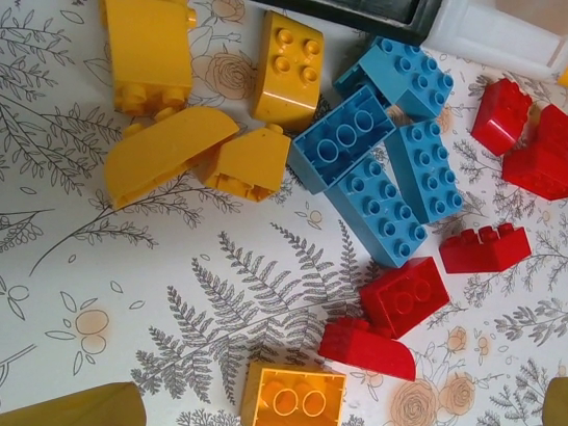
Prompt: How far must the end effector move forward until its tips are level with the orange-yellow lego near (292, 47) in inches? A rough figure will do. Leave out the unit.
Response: 7

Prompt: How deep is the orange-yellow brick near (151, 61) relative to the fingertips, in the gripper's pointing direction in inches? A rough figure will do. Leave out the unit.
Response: 5

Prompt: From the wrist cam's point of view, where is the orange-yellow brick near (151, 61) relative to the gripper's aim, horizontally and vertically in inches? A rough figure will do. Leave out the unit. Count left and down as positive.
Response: (+3, -3)

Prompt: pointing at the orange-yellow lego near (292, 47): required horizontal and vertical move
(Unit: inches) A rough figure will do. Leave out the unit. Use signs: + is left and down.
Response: (+1, -3)

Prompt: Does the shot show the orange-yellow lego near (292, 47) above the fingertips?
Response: yes

